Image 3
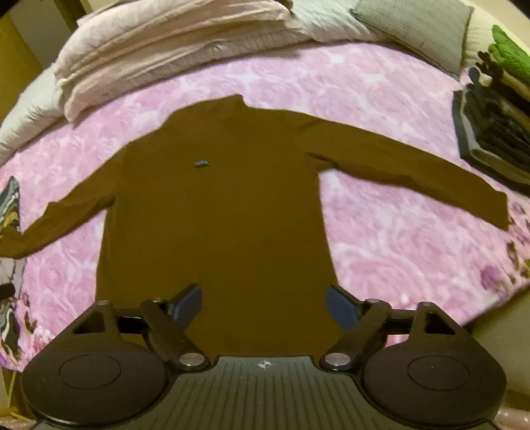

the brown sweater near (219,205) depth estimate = 41.1cm
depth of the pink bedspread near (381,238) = 37.4cm
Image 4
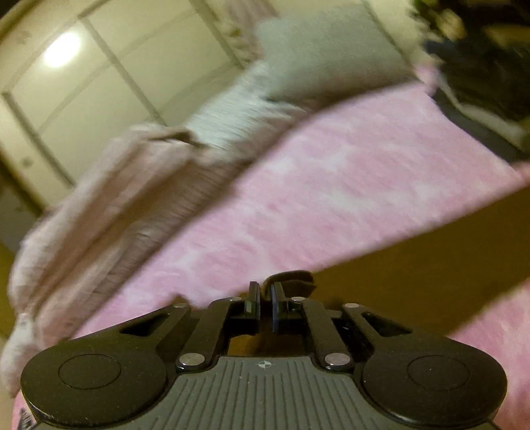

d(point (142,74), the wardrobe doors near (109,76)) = 26.1cm
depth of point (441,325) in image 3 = 6.7cm
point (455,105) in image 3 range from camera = 44.5cm
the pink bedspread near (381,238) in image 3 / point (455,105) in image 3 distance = 47.1cm
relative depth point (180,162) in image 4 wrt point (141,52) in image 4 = -90.0cm
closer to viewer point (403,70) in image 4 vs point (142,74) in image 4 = Point (403,70) in image 4
